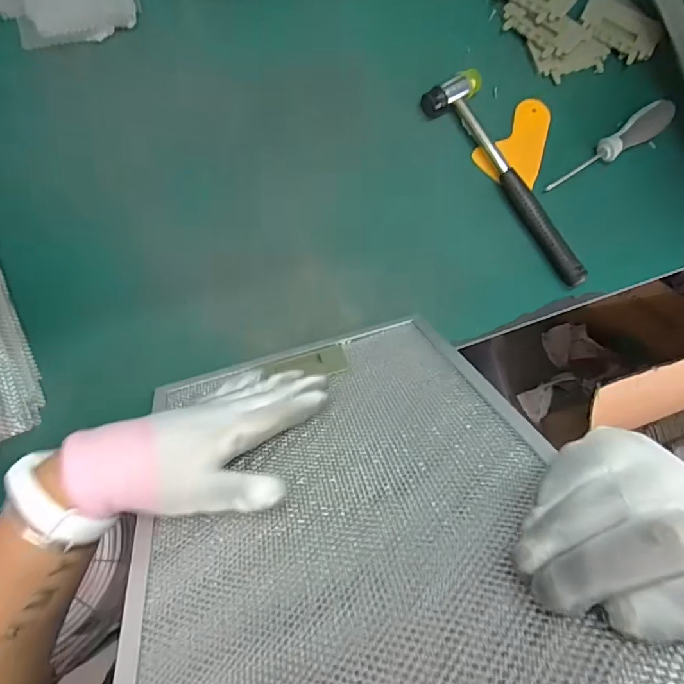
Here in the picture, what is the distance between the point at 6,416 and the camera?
1.257 feet

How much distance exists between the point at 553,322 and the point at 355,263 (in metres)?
0.913

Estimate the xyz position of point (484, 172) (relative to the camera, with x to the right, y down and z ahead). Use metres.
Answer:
(0.144, -0.172, 0.475)

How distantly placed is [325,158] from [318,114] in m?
0.049

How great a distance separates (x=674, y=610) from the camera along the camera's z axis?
16.9 centimetres

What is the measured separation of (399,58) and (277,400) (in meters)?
0.392

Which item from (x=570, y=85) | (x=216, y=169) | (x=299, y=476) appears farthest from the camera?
(x=570, y=85)

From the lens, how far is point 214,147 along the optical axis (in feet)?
1.509

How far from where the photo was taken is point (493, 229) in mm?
472

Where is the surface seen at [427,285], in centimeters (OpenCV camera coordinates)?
(8.5, -5.7, 46.8)

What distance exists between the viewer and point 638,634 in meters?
0.172

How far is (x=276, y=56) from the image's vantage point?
18.97 inches

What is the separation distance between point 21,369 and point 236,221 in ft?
0.765

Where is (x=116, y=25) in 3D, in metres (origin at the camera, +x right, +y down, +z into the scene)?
(-0.223, -0.313, 0.464)

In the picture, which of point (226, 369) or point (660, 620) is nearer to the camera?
point (660, 620)

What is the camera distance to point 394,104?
1.588ft

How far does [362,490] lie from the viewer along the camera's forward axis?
30.8 cm

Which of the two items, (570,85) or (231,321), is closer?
(231,321)

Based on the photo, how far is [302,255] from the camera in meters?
0.465

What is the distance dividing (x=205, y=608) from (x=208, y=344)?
23.8 cm

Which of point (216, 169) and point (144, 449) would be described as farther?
point (216, 169)

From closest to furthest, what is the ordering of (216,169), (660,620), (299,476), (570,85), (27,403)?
(660,620) < (299,476) < (27,403) < (216,169) < (570,85)

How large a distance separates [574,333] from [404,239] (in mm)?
870
